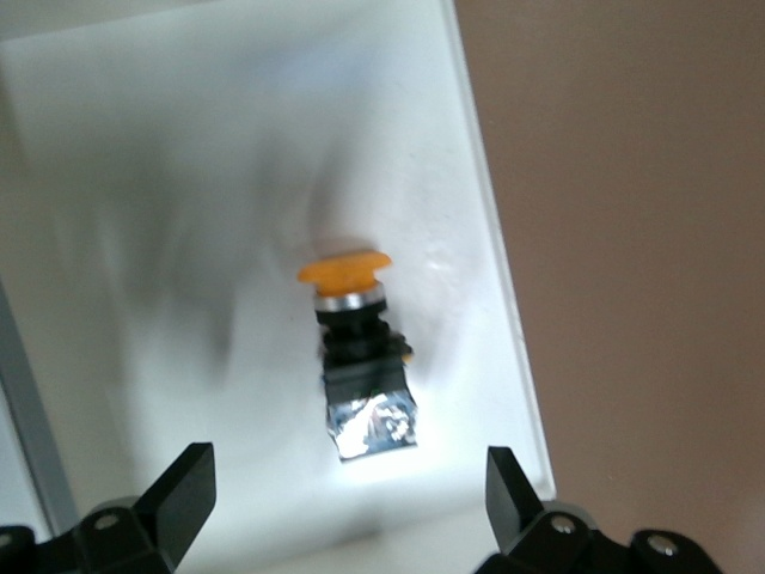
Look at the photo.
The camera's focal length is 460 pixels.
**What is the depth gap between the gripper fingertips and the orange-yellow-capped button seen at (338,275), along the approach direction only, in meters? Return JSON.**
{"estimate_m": 0.036}

